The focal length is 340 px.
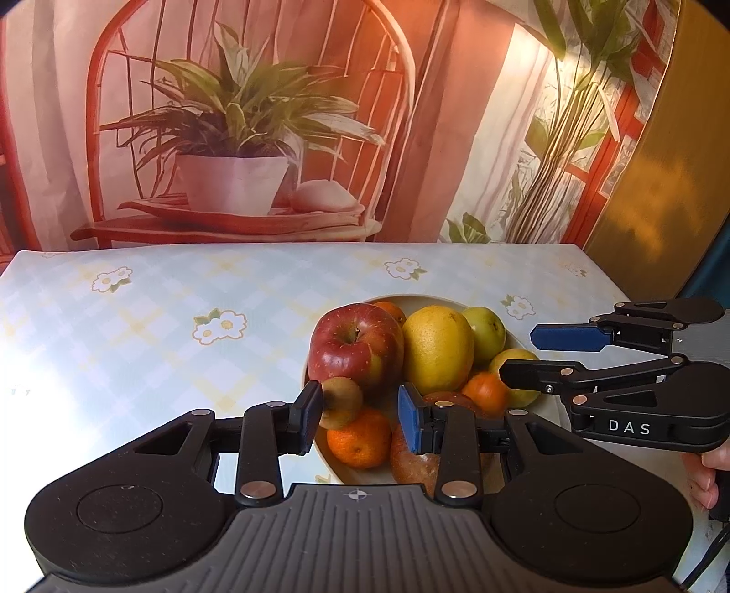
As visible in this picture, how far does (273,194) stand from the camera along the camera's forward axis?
0.413 m

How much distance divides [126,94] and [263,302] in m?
0.302

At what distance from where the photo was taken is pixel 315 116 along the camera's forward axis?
1.161 feet

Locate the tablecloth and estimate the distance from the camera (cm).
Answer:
(137, 329), 24.1 cm

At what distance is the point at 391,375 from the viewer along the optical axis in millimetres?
203

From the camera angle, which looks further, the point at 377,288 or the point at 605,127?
the point at 605,127

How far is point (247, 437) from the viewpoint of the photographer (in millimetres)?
80

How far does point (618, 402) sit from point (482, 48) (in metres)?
0.430

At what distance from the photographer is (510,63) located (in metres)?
0.340

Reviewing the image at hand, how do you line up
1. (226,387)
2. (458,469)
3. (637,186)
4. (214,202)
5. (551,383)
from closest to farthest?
(458,469)
(551,383)
(226,387)
(214,202)
(637,186)

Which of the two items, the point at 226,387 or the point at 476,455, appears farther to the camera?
the point at 226,387

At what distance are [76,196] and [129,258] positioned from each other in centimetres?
17.7

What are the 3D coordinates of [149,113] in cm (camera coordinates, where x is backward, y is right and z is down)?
(-29.2, -24.2, -22.5)

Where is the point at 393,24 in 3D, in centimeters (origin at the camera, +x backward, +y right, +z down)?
(-28.6, 4.0, -32.1)

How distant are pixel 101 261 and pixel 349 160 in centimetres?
32.1

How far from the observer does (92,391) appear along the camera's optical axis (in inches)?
7.55

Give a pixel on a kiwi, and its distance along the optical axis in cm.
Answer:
(341, 402), 16.8 cm

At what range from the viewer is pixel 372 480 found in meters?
0.192

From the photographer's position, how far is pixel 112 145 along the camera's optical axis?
302 millimetres
